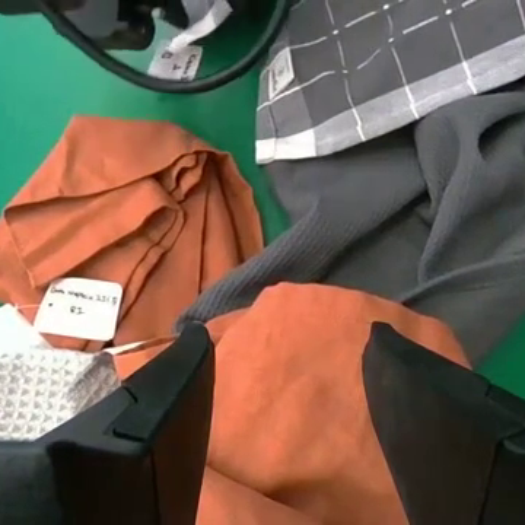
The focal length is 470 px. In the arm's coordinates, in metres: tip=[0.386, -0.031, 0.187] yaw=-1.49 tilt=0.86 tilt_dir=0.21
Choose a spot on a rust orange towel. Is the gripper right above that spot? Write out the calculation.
Rust orange towel: pixel (312, 394)
Going straight down, the gripper lands at: (301, 421)
Gap right in the picture ≈ 0.005 m
Gap up in the picture ≈ 0.010 m
Picture right, in the arm's axes = (cos(yaw), sin(yaw)) = (cos(-1.49), sin(-1.49)) = (0.081, -0.997)
Picture up, in the arm's axes = (-sin(yaw), cos(yaw)) = (0.997, 0.081)
Move = gap right × picture right + gap up × picture up = 0.005 × (0.081, -0.997) + 0.010 × (0.997, 0.081) = (0.010, -0.004) m
New position = tip + move = (0.386, -0.031) + (0.010, -0.004) = (0.396, -0.035) m
Length of the move = √(0.010² + (-0.004)²) = 0.011 m
Lined up (within 0.02 m)? 0.011 < 0.02, so yes
